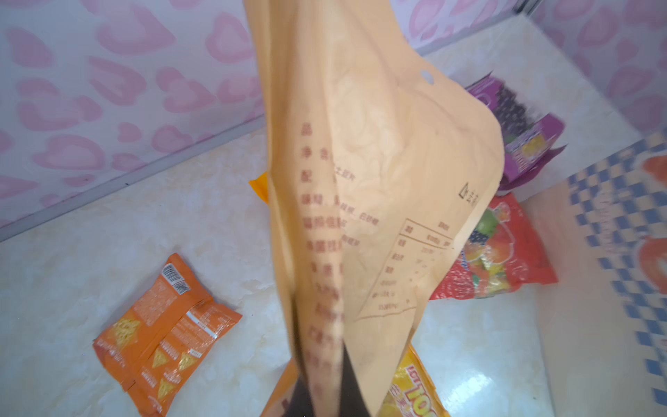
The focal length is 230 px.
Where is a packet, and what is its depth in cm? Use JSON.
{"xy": [151, 349], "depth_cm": 28.3}
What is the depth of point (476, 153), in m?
0.154
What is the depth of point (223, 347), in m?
0.316
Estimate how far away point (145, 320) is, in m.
0.289
